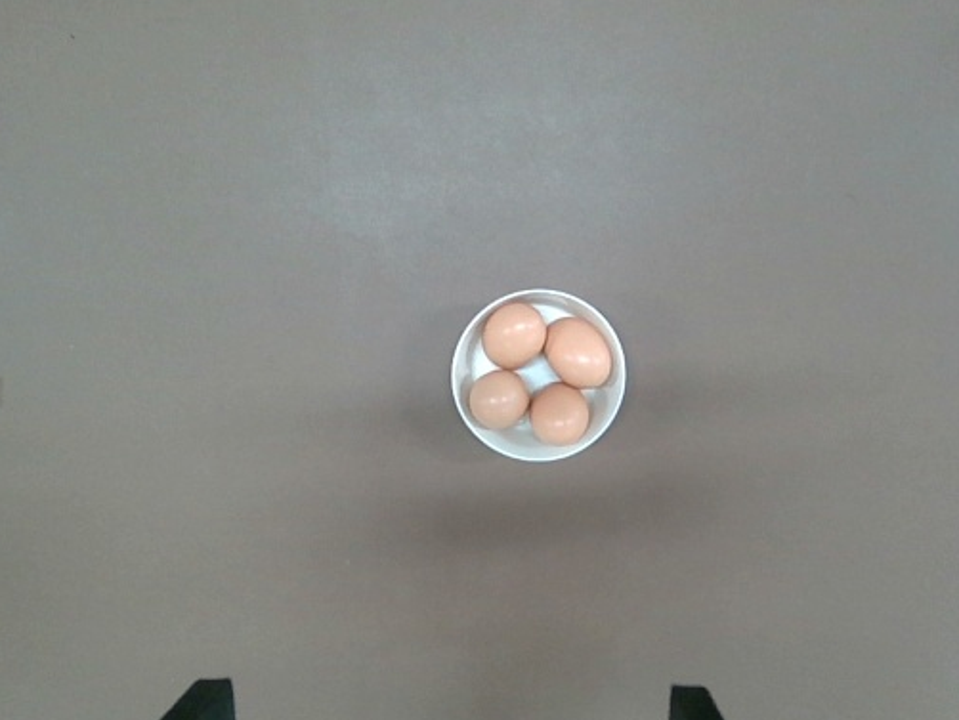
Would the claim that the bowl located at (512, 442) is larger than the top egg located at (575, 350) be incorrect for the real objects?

No.

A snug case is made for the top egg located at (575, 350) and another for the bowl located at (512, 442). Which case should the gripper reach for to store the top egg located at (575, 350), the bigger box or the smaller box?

The smaller box.

